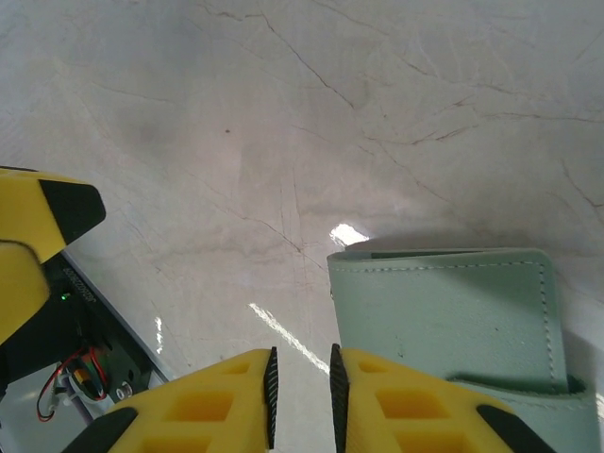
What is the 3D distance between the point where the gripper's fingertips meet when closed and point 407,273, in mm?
51

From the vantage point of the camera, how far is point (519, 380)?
0.11 meters

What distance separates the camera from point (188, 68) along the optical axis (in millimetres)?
190

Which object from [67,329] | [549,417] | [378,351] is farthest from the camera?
[67,329]

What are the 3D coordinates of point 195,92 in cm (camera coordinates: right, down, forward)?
(-5.2, -6.9, 19.0)

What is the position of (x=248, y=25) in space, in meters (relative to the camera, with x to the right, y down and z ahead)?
(-0.022, -0.089, 0.162)

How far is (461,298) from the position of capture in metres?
0.12

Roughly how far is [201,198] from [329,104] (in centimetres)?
9.3

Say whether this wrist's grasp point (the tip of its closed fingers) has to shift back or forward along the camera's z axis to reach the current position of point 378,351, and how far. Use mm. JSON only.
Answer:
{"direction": "forward", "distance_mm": 44}

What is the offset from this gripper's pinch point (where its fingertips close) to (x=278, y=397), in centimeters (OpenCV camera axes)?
(-1.2, 5.8, 11.0)

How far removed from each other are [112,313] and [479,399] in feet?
0.99

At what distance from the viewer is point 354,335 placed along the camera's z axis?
143 millimetres

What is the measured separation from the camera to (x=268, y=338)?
198 mm

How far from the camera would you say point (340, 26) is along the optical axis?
0.14 metres

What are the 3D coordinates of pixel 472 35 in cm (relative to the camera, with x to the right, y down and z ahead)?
(5.4, -6.0, 11.4)

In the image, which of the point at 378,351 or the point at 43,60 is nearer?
the point at 378,351

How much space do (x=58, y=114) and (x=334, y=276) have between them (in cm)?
26.2

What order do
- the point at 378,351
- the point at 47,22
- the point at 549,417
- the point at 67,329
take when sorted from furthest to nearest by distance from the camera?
the point at 67,329
the point at 47,22
the point at 378,351
the point at 549,417

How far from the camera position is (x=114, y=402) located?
1.035ft

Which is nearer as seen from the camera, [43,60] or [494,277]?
[494,277]

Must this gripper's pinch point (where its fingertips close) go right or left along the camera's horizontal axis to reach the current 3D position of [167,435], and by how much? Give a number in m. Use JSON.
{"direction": "left", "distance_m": 0.022}

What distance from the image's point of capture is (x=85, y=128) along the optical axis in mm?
262

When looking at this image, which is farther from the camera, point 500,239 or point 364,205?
point 364,205

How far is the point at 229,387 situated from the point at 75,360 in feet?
1.12

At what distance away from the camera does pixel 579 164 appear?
0.346ft

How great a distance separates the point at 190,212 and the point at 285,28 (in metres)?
0.11

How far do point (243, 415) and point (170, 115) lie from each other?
7.20 inches
